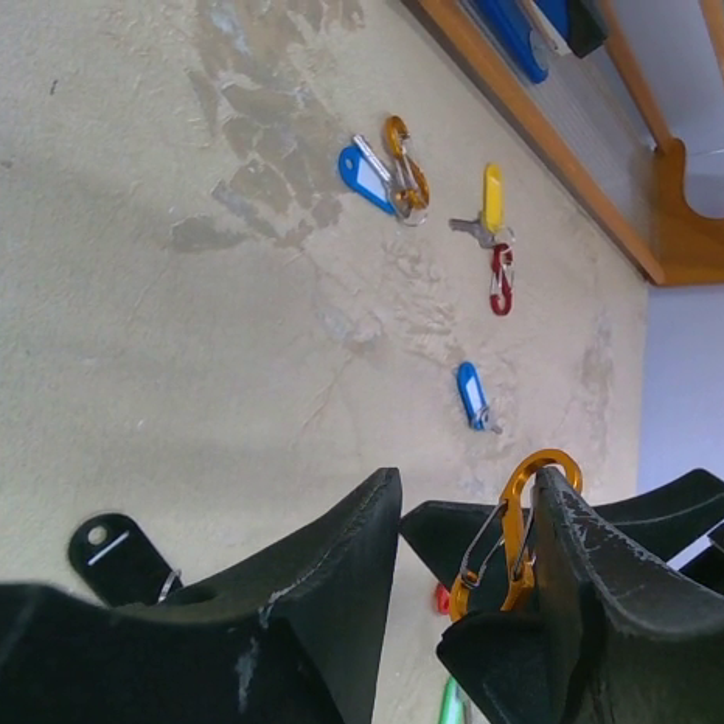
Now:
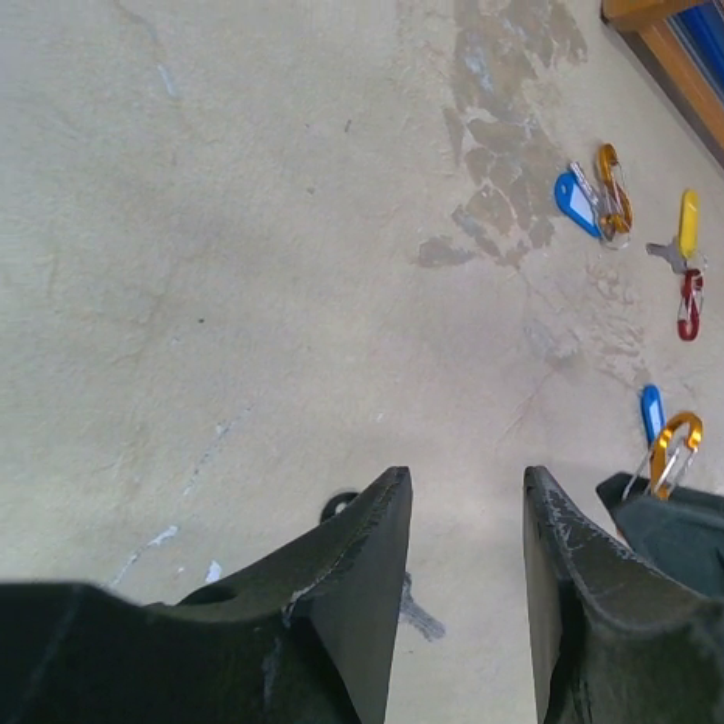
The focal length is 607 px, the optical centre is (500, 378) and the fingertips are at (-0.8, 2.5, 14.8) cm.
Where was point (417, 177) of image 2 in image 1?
[160, 150]
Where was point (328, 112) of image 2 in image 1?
[21, 69]
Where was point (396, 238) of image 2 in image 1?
[140, 220]
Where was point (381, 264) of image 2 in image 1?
[122, 251]
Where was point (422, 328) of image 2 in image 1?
[186, 320]
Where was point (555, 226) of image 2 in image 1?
[343, 203]
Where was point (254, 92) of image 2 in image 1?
out of view
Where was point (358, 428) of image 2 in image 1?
[110, 439]
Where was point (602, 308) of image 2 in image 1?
[404, 287]
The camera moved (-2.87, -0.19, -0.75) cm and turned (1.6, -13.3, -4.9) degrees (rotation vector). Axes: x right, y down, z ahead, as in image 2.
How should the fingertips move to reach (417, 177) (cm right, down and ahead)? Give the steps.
Match in image 1: (160, 150)
Lens distortion: small
Without the rotation = (160, 150) rotated by (-1.6, 13.3, 4.9) degrees = (346, 169)
Shift in x = 346 - 417 = -71 px
Pixels from centre = 346 - 500 = -154 px
Depth = (focal length * move right - pixels from centre * move ahead) / shift = (607 * (-2.87) - (-154) * (-0.75)) / (-71) = (-1742.09 - 115.5) / (-71) = -1857.59 / (-71) = 26.2 cm
Right of the camera = (x - centre x) * depth / focal length = (417 - 500) * 26.2 / 607 = -3.6 cm
Down from the camera = (y - centre y) * depth / focal length = (177 - 378) * 26.2 / 607 = -8.7 cm
From the fingertips = (right, down, depth) - fingertips = (-3.6, -8.7, 26.2) - (-0.8, 2.5, 14.8) = (-2.8, -11.2, 11.4) cm
Between the fingers? no
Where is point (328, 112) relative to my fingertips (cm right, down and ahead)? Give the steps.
Match in image 1: (21, 69)
Lens distortion: small
Without the rotation = (21, 69) rotated by (-1.6, 13.3, 4.9) degrees = (244, 100)
Shift in x = 244 - 328 = -84 px
Pixels from centre = 244 - 500 = -256 px
Depth = (focal length * move right - pixels from centre * move ahead) / shift = (607 * (-2.87) - (-256) * (-0.75)) / (-84) = (-1742.09 - 192) / (-84) = -1934.09 / (-84) = 23.0 cm
Right of the camera = (x - centre x) * depth / focal length = (328 - 500) * 23.0 / 607 = -6.5 cm
Down from the camera = (y - centre y) * depth / focal length = (112 - 378) * 23.0 / 607 = -10.1 cm
From the fingertips = (right, down, depth) - fingertips = (-6.5, -10.1, 23.0) - (-0.8, 2.5, 14.8) = (-5.7, -12.6, 8.2) cm
Between the fingers? no
